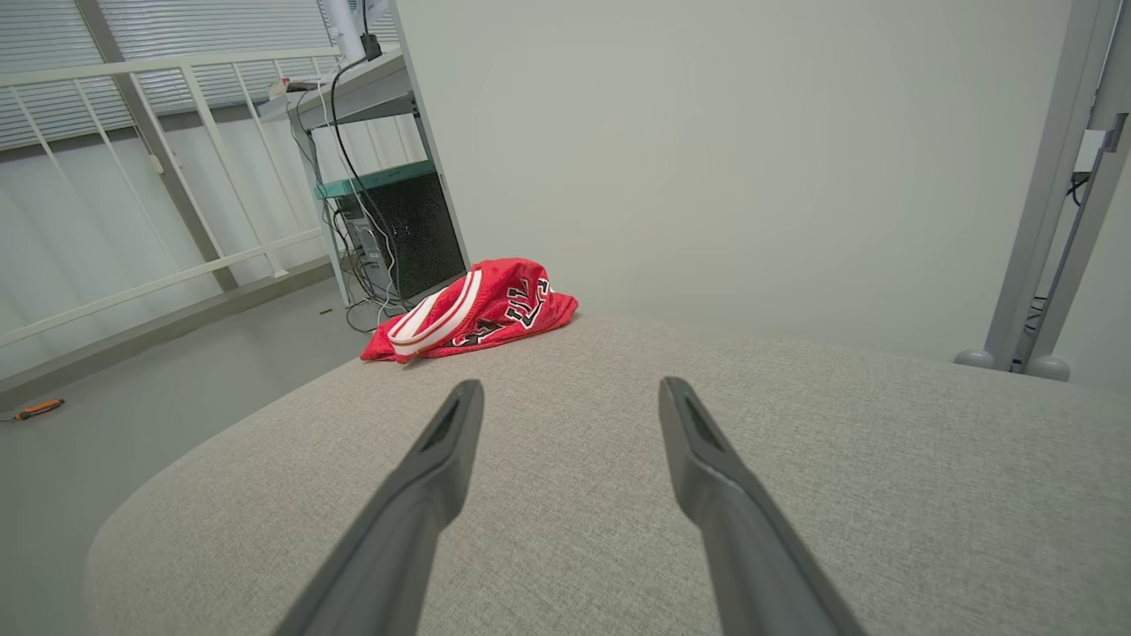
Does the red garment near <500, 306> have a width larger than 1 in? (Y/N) Y.
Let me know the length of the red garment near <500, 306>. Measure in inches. 8.4
